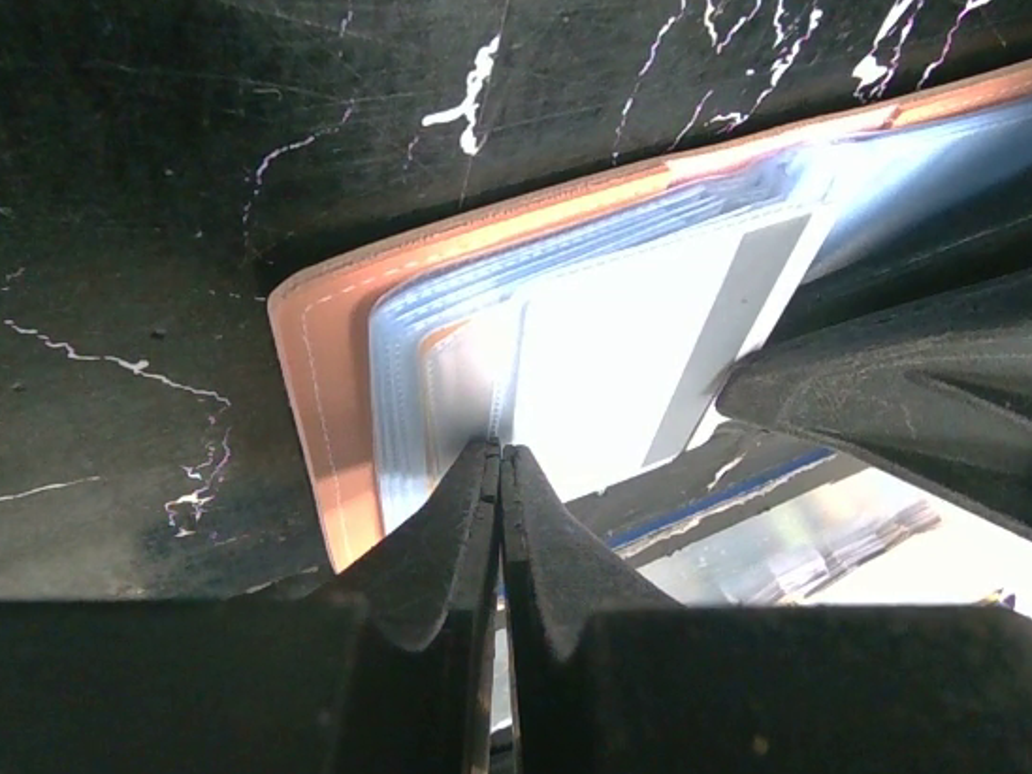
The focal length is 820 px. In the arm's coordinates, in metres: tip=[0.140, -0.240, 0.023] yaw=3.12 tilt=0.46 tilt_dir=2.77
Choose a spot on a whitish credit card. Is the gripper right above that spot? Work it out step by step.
Whitish credit card: at (629, 371)
Where the gripper would land: (467, 401)
Offset right in the image: about 0.027 m
Offset up in the image: about 0.011 m
Image right, in the arm's axes = (cos(yaw), sin(yaw)) = (cos(3.12), sin(3.12)) = (-1.000, 0.022)
Image up, in the arm's axes = (-sin(yaw), cos(yaw)) = (-0.022, -1.000)
Move = offset right * image right + offset up * image up = 0.027 * (-1.000, 0.022) + 0.011 * (-0.022, -1.000) = (-0.027, -0.010) m
Goal = tip + move = (0.140, -0.240) + (-0.027, -0.010) = (0.113, -0.250) m
Distance to move = sqrt((-0.027)^2 + (-0.010)^2) = 0.029 m
Lined up (within 0.02 m)? 0.029 >= 0.02, so no
